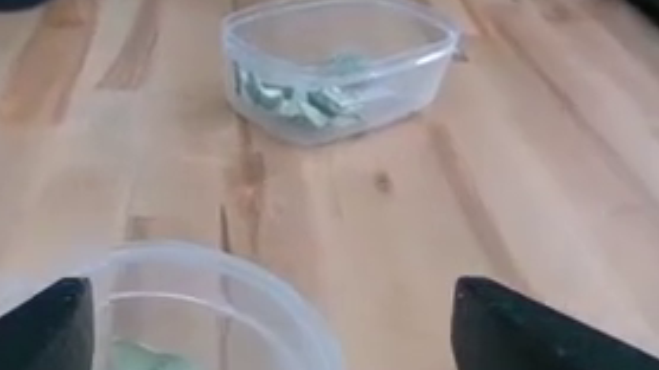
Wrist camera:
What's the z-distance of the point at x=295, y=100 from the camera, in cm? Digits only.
41

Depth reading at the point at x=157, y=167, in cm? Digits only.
39

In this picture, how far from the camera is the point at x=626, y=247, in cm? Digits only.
39

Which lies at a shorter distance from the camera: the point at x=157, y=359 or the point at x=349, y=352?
point at x=157, y=359

